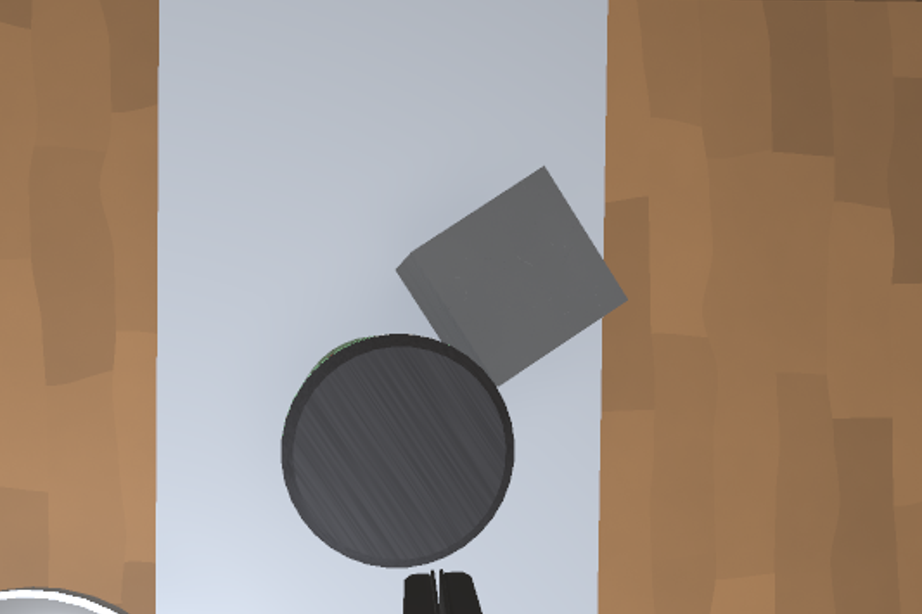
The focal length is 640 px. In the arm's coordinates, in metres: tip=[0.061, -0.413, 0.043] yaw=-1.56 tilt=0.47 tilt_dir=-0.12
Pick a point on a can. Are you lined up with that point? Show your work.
Can: pixel (396, 450)
Going straight down, the gripper lands at: (396, 492)
Error right in the image ≈ 0.001 m
Error up in the image ≈ 0.013 m
Image right, in the arm's axes = (cos(yaw), sin(yaw)) = (cos(-1.56), sin(-1.56)) = (0.011, -1.000)
Image up, in the arm's axes = (-sin(yaw), cos(yaw)) = (1.000, 0.011)
Move = error right · image right + error up · image up = 0.001 · (0.011, -1.000) + 0.013 · (1.000, 0.011) = (0.013, -0.001) m
Target = tip + move = (0.061, -0.413) + (0.013, -0.001) = (0.074, -0.414) m
Length of the move = √(0.013² + (-0.001)²) = 0.013 m
Lined up (within 0.02 m)? 0.013 < 0.02, so yes
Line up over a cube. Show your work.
Cube: pixel (512, 279)
Going straight down, the gripper lands at: (396, 492)
Error right in the image ≈ 0.054 m
Error up in the image ≈ 0.067 m
Image right, in the arm's axes = (cos(yaw), sin(yaw)) = (cos(-1.56), sin(-1.56)) = (0.011, -1.000)
Image up, in the arm's axes = (-sin(yaw), cos(yaw)) = (1.000, 0.011)
Move = error right · image right + error up · image up = 0.054 · (0.011, -1.000) + 0.067 · (1.000, 0.011) = (0.068, -0.053) m
Target = tip + move = (0.061, -0.413) + (0.068, -0.053) = (0.129, -0.466) m
Length of the move = √(0.068² + (-0.053)²) = 0.086 m
Already lined up (within 0.02 m)? 0.086 ≥ 0.02, so no
